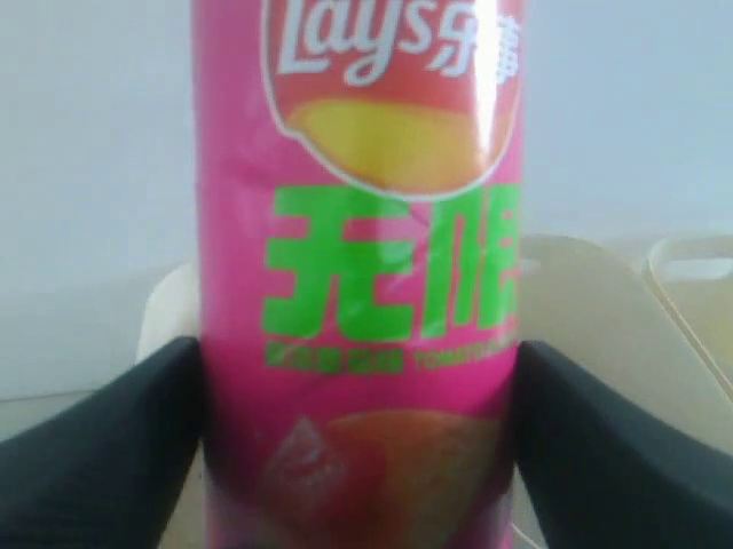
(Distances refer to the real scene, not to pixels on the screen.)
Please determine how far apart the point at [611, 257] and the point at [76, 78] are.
around 39.5 centimetres

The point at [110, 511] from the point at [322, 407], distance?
around 3.3 centimetres

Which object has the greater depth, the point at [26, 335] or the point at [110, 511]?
the point at [26, 335]

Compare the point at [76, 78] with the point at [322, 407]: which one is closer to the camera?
the point at [322, 407]

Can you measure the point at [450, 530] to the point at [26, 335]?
around 43.4 centimetres

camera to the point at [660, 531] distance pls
around 6.4 centimetres

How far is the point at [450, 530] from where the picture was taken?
around 9.9 centimetres

